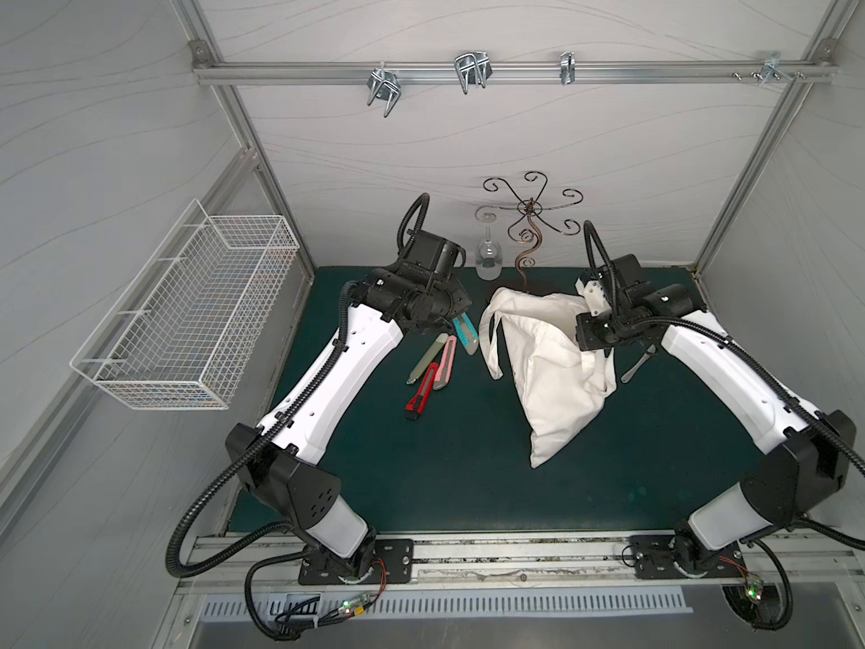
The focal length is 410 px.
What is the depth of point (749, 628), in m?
0.693
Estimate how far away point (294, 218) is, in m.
1.116
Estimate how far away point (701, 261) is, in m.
1.236
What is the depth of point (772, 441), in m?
0.447
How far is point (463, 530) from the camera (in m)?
0.794
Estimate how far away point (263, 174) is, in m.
0.986
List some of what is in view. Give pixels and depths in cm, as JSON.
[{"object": "copper wire glass stand", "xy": [524, 228], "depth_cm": 85.5}, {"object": "clear wine glass", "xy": [486, 256], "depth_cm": 97.0}]
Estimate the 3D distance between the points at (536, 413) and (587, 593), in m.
0.318
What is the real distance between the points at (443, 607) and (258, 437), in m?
0.505
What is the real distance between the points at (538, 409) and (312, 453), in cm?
47.6
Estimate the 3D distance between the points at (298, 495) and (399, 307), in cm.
22.4
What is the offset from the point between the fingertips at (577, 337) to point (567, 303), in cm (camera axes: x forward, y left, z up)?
1.5, 1.6, 6.8
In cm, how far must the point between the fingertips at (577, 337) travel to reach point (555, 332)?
8.2
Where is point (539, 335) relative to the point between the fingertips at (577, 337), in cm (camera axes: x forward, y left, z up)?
-6.2, 8.4, 0.8
